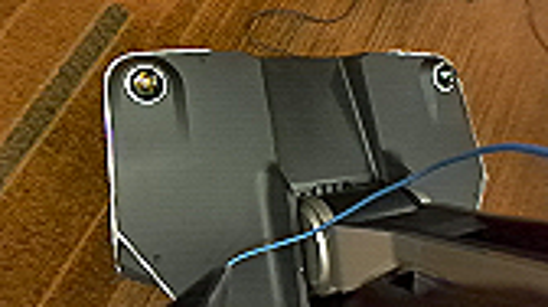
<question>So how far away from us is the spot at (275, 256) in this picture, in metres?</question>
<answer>0.407 metres, roughly.</answer>
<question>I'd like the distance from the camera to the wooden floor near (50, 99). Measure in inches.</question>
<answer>That's 24.6 inches.</answer>
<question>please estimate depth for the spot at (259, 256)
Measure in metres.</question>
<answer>Maybe 0.403 metres.</answer>
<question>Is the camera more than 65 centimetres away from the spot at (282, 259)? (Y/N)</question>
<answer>N</answer>
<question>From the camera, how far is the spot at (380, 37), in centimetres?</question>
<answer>Roughly 90.6 centimetres from the viewpoint.</answer>
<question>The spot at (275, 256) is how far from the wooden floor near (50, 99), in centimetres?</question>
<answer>Close to 58.1 centimetres.</answer>
